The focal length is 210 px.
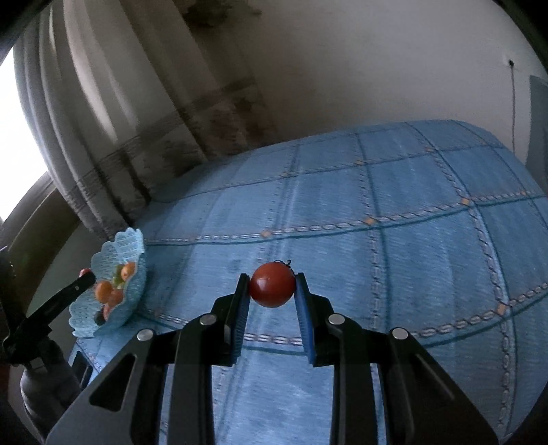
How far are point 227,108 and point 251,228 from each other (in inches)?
24.76

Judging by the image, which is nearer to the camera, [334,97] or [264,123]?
[334,97]

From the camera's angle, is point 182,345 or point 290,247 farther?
point 290,247

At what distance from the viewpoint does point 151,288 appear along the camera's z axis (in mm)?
269

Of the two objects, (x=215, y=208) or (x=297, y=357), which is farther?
(x=215, y=208)

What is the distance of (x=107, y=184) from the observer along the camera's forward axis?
0.364 metres

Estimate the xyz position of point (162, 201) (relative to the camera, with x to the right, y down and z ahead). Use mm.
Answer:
(-269, -62, 465)

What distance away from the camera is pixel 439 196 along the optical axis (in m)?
0.192

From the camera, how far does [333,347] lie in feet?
0.210

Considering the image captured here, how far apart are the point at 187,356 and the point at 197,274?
219 mm

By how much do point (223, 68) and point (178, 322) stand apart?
108.4cm

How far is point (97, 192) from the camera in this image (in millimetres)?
319

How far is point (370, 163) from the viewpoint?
0.290m

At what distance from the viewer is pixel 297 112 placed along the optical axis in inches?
38.93

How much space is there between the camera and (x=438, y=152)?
239 mm

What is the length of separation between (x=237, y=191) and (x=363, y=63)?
918 mm

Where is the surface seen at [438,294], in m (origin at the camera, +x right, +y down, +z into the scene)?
(0.143, 0.059, 0.133)

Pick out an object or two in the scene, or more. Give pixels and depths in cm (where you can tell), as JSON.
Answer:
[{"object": "blue quilted cloth", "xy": [394, 257], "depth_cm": 17.9}, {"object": "basket", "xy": [113, 253], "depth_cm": 32.7}, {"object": "cord", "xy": [513, 103]}]
